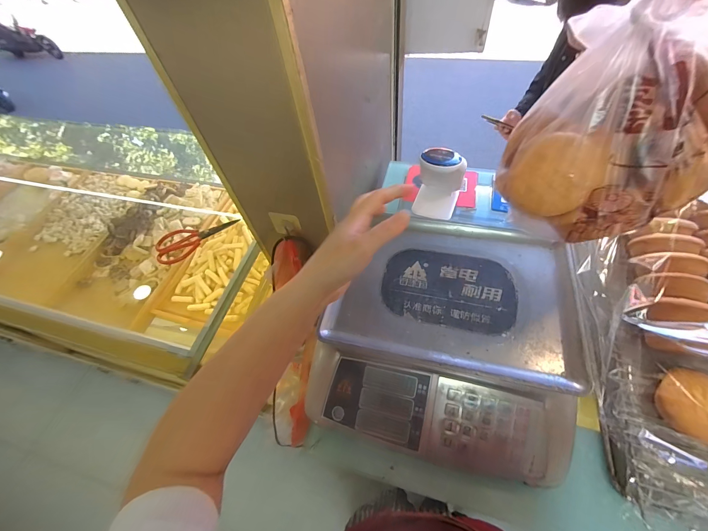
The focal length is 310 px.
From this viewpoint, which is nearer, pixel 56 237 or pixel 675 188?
pixel 675 188

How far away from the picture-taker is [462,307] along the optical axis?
432 millimetres

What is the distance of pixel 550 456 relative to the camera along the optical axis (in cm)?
37.2

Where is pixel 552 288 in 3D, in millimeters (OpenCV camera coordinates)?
(281, 32, 428)

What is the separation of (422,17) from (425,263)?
2.076ft

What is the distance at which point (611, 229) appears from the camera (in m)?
0.278

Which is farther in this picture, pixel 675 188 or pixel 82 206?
pixel 82 206

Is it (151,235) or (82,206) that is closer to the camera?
(151,235)

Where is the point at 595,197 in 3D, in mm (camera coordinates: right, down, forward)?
(219, -61, 273)

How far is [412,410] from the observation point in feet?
1.341

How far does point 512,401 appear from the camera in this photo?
383 mm

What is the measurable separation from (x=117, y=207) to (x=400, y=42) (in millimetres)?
1114

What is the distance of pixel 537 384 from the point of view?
0.354m

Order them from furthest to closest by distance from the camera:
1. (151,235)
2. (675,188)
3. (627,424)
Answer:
(151,235), (627,424), (675,188)

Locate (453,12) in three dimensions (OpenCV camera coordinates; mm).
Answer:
(232, -587, 705)

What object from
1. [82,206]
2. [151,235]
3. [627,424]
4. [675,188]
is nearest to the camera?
[675,188]

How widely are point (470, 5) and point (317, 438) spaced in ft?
3.064

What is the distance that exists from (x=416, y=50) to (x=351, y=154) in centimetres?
39.1

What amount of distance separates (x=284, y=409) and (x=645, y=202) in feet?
2.540

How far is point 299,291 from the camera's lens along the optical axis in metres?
0.283

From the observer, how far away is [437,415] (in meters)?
0.400

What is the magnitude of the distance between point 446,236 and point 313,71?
1.110ft

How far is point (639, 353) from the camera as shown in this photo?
1.371ft
